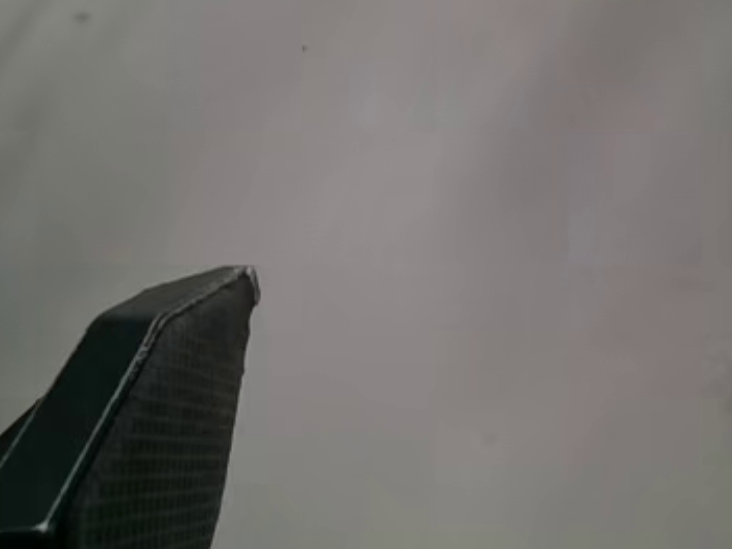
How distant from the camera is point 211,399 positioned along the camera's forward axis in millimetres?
87

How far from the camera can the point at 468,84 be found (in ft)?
0.612

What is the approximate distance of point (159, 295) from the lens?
88 millimetres

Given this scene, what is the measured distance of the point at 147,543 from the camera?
71 millimetres

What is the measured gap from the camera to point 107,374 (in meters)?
0.071

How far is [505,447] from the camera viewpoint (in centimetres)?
15.6

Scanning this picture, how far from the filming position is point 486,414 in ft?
0.525

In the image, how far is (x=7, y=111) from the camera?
0.271 meters

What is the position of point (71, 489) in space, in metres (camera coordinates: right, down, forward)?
(-0.021, 0.015, 0.062)

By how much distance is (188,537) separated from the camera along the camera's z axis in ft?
0.260
